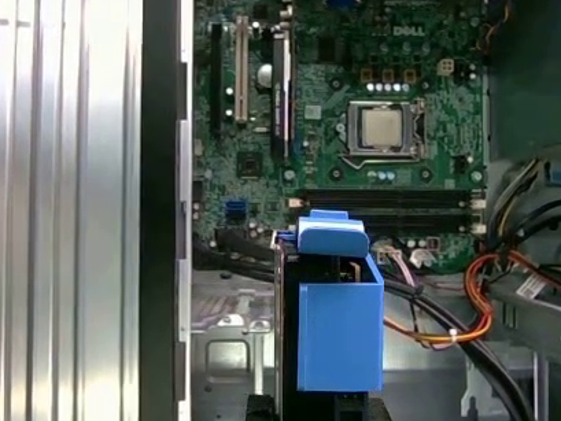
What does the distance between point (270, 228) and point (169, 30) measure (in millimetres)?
196

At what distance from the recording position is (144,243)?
287 mm

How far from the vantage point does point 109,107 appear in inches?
18.14

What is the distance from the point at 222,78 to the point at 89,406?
0.970ft

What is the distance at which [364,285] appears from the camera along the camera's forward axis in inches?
4.93

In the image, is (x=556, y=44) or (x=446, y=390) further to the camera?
(x=446, y=390)

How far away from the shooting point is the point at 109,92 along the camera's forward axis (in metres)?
0.46

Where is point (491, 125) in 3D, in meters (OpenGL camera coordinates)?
(0.179, 0.072, -0.456)

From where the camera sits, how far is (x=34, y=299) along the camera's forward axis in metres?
0.46

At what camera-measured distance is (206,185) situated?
0.44 m

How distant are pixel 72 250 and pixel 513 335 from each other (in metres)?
0.36

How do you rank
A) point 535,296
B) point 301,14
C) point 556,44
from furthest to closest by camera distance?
point 301,14
point 535,296
point 556,44

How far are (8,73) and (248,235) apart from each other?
0.814 feet

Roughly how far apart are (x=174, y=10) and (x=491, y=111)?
28.8cm

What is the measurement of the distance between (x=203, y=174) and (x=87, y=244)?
0.12 meters

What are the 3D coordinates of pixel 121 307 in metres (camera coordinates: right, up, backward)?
(-0.134, -0.082, -0.458)

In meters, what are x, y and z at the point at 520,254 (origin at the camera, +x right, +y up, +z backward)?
(0.186, -0.034, -0.417)

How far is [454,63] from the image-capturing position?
450 mm

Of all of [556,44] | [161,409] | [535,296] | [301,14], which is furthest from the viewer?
[301,14]

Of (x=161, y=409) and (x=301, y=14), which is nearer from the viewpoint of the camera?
(x=161, y=409)

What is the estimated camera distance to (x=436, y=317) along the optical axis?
38.0 centimetres

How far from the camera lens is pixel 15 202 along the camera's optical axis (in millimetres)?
458

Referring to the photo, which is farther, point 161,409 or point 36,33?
point 36,33
